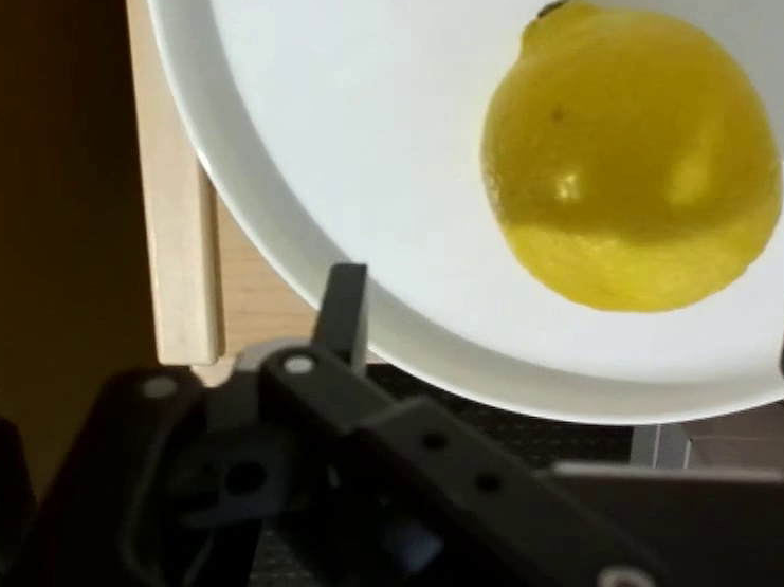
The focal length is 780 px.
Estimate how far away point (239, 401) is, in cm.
11.3
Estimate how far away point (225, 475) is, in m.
0.112
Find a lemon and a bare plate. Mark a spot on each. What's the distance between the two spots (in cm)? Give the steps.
Lemon: pixel (632, 164), depth ≈ 15.4 cm
Bare plate: pixel (361, 37), depth ≈ 20.0 cm
Difference across the image ≈ 6.9 cm
Depth difference = 20.0 − 15.4 = 4.6 cm
Total distance = √(difference across the image² + depth difference²) = √(6.9² + 4.6²) = 8.3 cm
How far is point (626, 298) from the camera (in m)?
0.169
